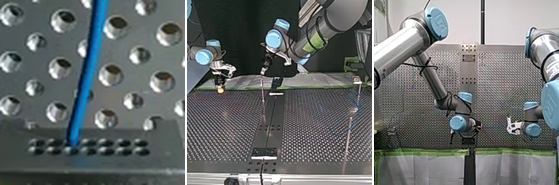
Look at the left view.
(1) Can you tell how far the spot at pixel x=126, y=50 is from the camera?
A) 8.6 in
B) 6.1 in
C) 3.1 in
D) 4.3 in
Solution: A) 8.6 in
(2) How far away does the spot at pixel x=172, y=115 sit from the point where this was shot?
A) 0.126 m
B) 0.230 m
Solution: B) 0.230 m
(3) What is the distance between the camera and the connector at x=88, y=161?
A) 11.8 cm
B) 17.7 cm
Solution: A) 11.8 cm
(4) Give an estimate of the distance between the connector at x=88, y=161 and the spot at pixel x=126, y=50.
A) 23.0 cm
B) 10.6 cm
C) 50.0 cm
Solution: B) 10.6 cm
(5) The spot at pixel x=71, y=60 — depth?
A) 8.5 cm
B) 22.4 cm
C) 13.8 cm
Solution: B) 22.4 cm
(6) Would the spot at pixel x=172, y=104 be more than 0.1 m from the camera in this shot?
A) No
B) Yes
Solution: B) Yes
